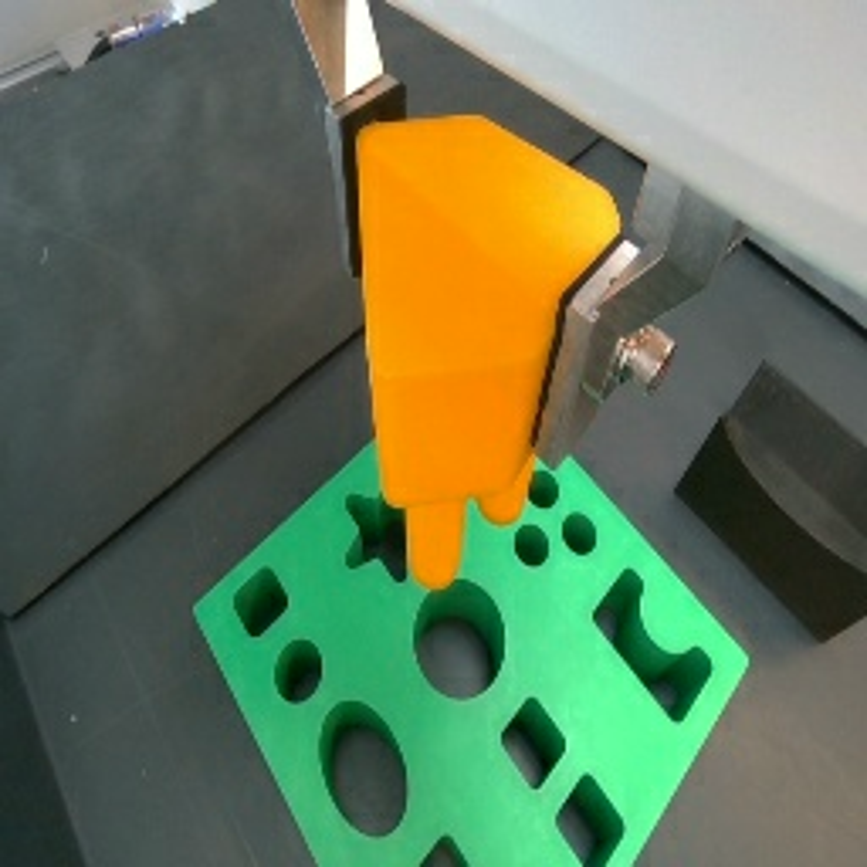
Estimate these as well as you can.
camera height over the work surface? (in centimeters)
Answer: 34.5 cm
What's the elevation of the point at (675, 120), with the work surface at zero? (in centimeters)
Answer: 30.8 cm
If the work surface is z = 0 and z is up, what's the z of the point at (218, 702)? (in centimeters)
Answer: 0.0 cm
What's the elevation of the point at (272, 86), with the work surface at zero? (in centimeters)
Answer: 12.6 cm
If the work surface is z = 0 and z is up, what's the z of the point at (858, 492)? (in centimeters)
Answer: 2.0 cm
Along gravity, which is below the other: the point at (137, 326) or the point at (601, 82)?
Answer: the point at (137, 326)
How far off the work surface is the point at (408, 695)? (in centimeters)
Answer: 4.9 cm
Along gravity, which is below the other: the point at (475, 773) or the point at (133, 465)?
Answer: the point at (133, 465)
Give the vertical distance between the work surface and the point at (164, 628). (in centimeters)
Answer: 0.0 cm
